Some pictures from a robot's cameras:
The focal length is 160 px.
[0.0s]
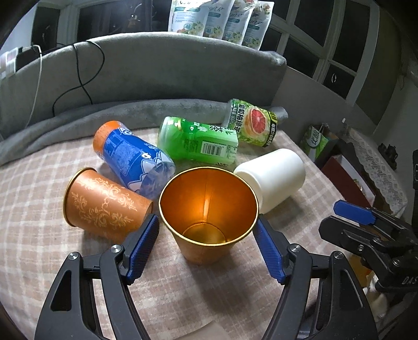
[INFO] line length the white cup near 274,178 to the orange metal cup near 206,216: 9cm
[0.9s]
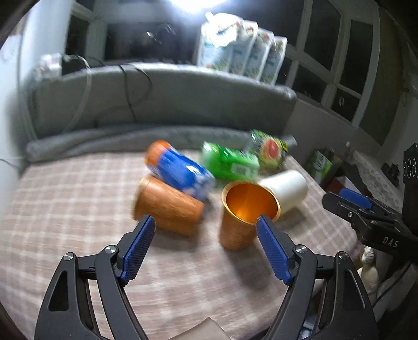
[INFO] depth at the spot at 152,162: 27cm
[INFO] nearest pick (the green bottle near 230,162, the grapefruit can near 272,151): the green bottle
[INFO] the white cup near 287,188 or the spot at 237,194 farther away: the white cup near 287,188
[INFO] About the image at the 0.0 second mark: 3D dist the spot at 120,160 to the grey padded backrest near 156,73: 21cm
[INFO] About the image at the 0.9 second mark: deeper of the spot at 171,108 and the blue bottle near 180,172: the spot at 171,108
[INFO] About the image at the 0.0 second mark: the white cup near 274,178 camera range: 17cm
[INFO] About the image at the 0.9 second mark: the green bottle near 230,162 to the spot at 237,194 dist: 11cm
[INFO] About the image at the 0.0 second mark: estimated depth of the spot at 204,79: 31cm
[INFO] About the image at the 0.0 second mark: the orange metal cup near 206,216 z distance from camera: 17cm
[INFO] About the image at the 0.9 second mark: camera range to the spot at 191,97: 36cm
